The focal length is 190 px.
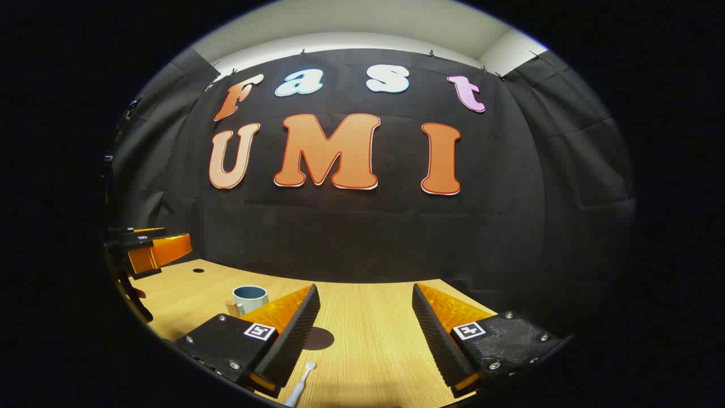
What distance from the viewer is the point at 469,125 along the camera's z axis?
0.597 meters

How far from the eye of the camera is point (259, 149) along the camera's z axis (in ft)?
1.843

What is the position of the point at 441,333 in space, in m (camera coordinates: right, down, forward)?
(0.038, 0.069, 0.062)

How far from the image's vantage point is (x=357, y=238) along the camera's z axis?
58.3 centimetres

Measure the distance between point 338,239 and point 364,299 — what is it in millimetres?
231

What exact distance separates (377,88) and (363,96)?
8.2 centimetres

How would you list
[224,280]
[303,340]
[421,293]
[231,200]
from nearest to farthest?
[303,340], [421,293], [224,280], [231,200]

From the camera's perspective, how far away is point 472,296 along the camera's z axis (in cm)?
61.0

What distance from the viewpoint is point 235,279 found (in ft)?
1.492

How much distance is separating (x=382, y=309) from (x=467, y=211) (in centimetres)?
47.7

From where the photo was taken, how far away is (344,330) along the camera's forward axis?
313 millimetres

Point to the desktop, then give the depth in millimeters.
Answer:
[368,317], 373 millimeters

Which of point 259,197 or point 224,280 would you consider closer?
point 224,280

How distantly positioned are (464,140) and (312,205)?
0.638 meters

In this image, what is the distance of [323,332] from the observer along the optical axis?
11.60 inches

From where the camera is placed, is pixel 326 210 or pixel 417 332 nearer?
pixel 417 332

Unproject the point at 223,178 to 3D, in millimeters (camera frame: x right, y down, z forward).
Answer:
(-555, -135, 551)

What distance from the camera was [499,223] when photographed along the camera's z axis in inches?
23.71
